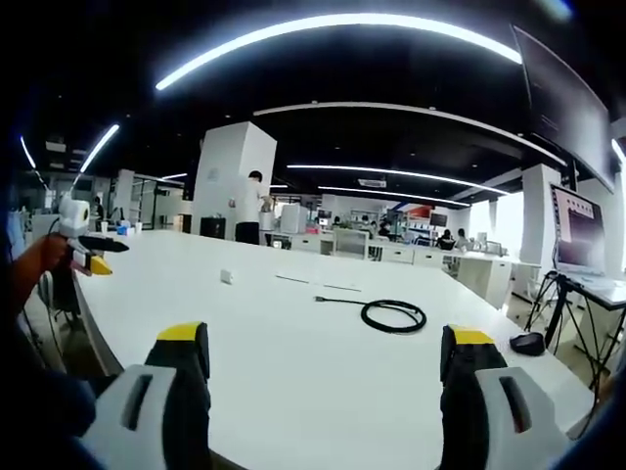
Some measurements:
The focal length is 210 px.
Pixel [240, 142] is how far from the camera?
A) 4.52 metres
B) 7.06 metres
C) 11.03 metres
D) 2.89 metres
Answer:
D)
For my depth test, please say which of pixel [442, 175] and pixel [400, 120] is the farther object.
A) pixel [400, 120]
B) pixel [442, 175]
Answer:
B)
Pixel [328, 418] and pixel [400, 120]: distance?
A) 3.52 metres
B) 7.24 metres
Answer:
A)
From the camera, how far is pixel [328, 418]?
A) 0.16 metres
B) 0.25 metres
C) 0.62 metres
D) 0.39 metres
Answer:
A)
depth from camera for pixel [395, 128]
A) 3.00 metres
B) 19.26 metres
C) 10.36 metres
D) 5.57 metres
Answer:
A)
What's the camera's distance to pixel [313, 310]?
A) 0.25 metres
B) 0.45 metres
Answer:
B)
Please report the distance between the lens and pixel [240, 91].
A) 1.09 metres
B) 2.20 metres
C) 0.76 metres
D) 1.54 metres
Answer:
B)
